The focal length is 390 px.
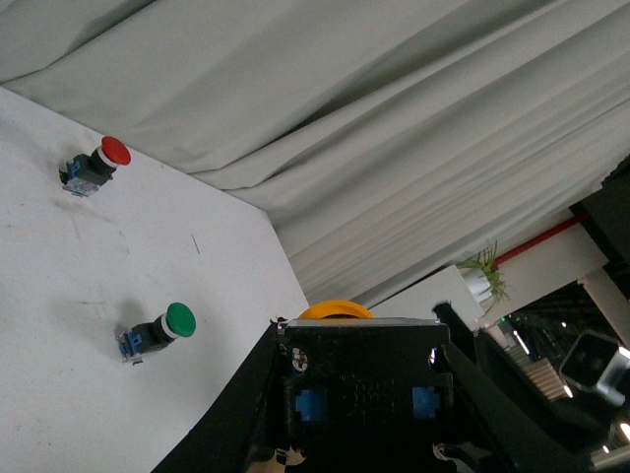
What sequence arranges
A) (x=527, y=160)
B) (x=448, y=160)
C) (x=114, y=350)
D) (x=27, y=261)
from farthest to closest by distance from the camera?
(x=527, y=160) → (x=448, y=160) → (x=114, y=350) → (x=27, y=261)

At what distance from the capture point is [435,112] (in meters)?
0.796

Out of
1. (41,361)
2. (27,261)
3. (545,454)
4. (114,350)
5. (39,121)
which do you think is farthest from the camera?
(39,121)

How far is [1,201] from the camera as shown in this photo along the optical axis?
37.1 cm

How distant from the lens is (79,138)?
20.45 inches

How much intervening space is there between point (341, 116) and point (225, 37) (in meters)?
0.286

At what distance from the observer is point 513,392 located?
0.225 metres

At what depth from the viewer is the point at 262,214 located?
1045 millimetres

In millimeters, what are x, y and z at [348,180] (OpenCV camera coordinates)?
(88, -161, 1029)

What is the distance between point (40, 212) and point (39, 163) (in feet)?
0.230

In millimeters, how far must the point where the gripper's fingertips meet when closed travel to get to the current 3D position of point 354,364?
24

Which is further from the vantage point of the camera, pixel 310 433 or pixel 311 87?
pixel 311 87

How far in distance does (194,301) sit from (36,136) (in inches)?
11.07

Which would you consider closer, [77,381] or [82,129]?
[77,381]

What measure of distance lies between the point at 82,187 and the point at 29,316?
17.9 centimetres

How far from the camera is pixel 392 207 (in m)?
1.175

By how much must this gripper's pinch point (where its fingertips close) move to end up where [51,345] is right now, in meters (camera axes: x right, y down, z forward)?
(-0.241, 0.069, 0.241)

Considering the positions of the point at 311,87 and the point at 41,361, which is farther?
the point at 311,87

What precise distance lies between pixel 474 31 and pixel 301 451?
2.520ft

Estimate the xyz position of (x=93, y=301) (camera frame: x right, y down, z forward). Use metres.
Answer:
(-0.231, 0.061, 0.405)

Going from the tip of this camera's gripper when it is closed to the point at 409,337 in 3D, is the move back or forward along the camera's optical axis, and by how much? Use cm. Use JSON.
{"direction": "back", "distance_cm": 2.2}

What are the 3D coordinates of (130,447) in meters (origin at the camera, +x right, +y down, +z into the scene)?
(-0.170, 0.189, 0.358)

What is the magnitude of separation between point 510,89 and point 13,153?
0.929 m

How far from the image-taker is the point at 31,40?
39.9 centimetres

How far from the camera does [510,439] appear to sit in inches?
2.52

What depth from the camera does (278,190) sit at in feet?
3.016

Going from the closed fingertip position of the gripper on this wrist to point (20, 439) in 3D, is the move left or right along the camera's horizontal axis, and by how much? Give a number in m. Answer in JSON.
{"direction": "left", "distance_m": 0.225}
